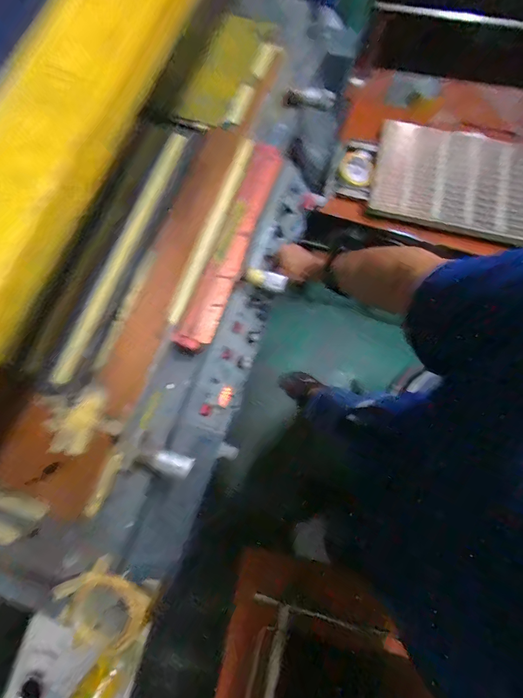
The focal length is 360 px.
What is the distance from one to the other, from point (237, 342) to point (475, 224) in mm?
773

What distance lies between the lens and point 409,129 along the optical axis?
962 millimetres

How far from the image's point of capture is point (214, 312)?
569mm

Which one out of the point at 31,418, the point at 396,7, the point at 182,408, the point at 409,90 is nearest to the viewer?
the point at 31,418

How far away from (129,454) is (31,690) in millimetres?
569

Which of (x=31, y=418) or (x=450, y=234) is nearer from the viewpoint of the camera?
(x=31, y=418)

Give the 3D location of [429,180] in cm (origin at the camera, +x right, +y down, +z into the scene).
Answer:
(45.9, -46.1, 97.9)

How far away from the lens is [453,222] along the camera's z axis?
3.299ft

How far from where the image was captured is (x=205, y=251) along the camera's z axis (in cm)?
56.4

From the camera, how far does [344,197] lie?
1001mm

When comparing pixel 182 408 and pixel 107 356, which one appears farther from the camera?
pixel 182 408

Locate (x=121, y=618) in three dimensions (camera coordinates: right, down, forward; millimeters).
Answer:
(-204, 392, 519)

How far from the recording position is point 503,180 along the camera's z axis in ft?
3.25

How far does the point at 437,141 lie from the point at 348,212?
0.28 meters

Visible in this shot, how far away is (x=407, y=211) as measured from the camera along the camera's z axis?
39.87 inches

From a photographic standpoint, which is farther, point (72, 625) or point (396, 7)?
point (396, 7)

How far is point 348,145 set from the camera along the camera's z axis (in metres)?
1.05

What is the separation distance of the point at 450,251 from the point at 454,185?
175 millimetres

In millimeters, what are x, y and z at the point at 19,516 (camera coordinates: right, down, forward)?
(-334, 231, 488)

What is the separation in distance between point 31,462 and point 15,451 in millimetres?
26

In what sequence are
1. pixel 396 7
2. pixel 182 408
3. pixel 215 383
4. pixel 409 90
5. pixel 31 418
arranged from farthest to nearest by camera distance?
pixel 409 90, pixel 396 7, pixel 215 383, pixel 182 408, pixel 31 418

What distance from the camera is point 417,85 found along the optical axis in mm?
1191

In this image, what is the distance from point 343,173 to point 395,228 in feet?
0.70
